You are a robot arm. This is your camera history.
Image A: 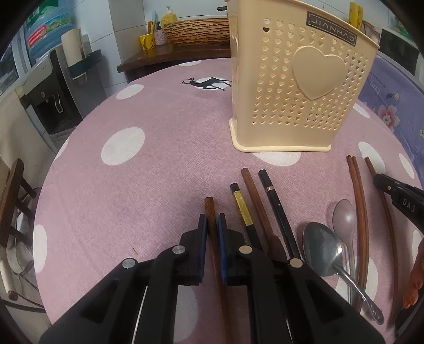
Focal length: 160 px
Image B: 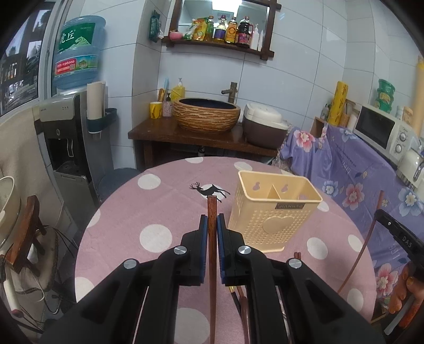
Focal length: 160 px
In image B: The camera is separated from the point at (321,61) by 83 centimetres.
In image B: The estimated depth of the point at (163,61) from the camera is 91 centimetres.
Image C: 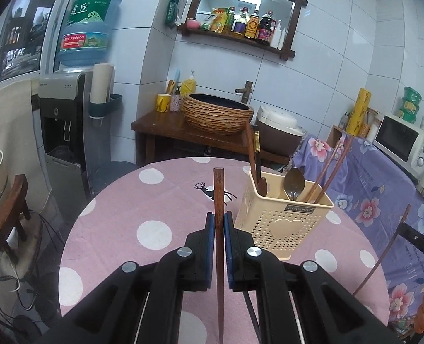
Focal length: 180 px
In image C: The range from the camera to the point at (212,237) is 9 centimetres.
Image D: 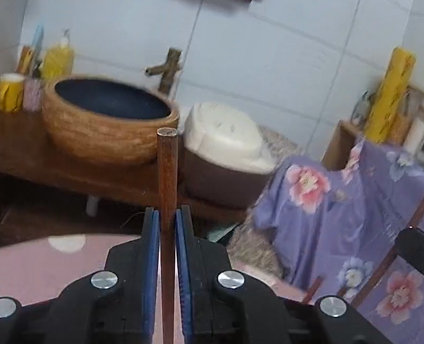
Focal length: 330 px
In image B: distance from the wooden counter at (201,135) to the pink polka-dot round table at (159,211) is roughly 54 centimetres
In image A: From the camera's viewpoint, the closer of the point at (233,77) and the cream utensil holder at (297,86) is the cream utensil holder at (297,86).
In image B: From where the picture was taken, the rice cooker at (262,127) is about 71 centimetres away.
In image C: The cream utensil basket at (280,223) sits 25 centimetres from the camera.
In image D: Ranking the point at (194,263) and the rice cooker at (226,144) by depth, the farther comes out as the rice cooker at (226,144).
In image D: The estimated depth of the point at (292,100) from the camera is 124 centimetres.
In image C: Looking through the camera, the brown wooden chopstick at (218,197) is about 12 centimetres away.
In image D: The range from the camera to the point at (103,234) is 98 centimetres.
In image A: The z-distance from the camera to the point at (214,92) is 26 centimetres.
